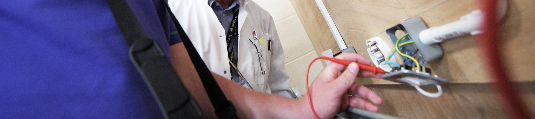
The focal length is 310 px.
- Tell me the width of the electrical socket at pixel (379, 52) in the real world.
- 4.8 centimeters.
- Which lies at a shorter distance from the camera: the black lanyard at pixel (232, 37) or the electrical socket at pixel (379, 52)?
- The electrical socket.
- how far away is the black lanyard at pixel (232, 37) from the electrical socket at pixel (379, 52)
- 85.1 centimeters.
